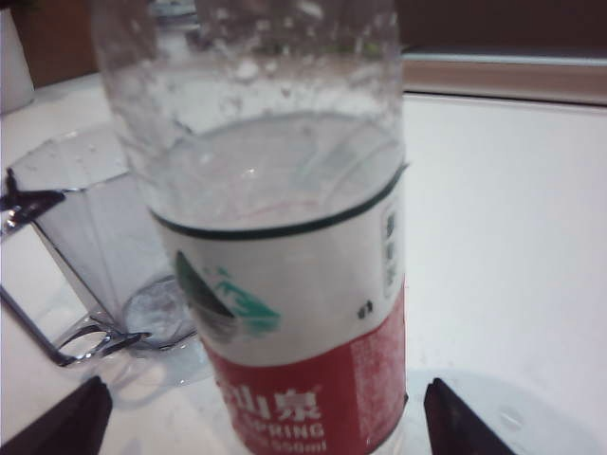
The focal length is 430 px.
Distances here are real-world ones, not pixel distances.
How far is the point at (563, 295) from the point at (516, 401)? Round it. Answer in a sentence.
The point at (563, 295) and the point at (516, 401) sit about 7 centimeters from each other.

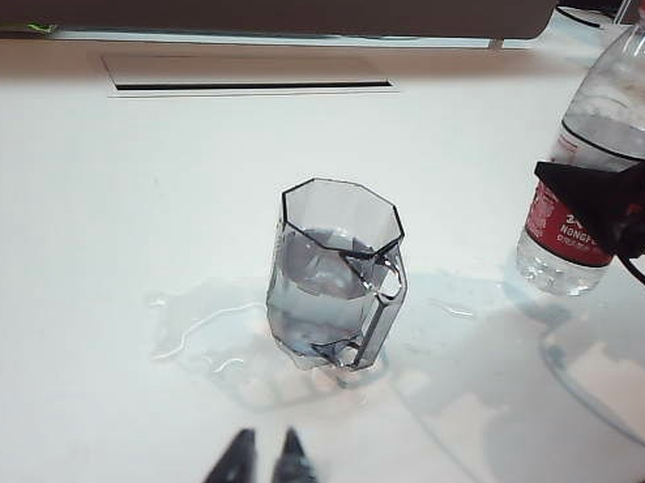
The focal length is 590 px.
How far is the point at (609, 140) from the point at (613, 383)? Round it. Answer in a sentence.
The point at (609, 140) and the point at (613, 383) sit about 19 centimeters from each other.

